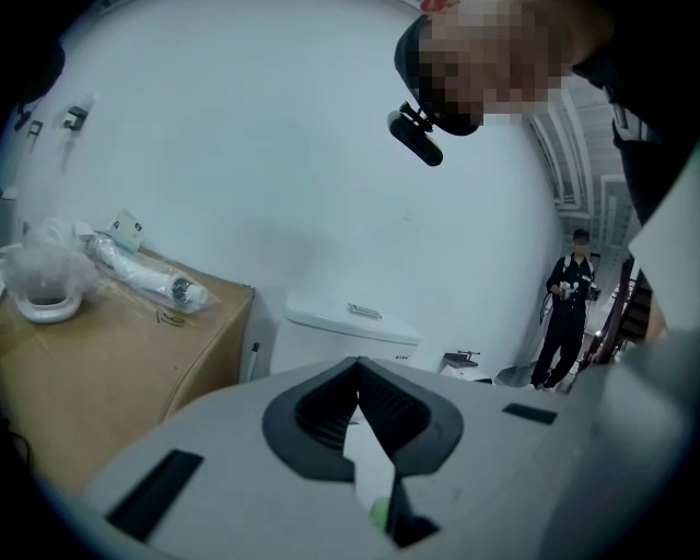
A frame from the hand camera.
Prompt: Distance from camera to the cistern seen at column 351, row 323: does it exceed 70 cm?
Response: no

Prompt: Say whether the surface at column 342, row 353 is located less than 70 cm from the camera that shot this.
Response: yes

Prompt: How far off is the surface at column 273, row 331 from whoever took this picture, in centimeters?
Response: Around 49.3 cm.

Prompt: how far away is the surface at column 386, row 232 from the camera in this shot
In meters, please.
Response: About 0.542 m.

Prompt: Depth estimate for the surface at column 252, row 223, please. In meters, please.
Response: About 0.411 m.

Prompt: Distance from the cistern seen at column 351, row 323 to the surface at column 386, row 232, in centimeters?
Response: roughly 34.4 cm

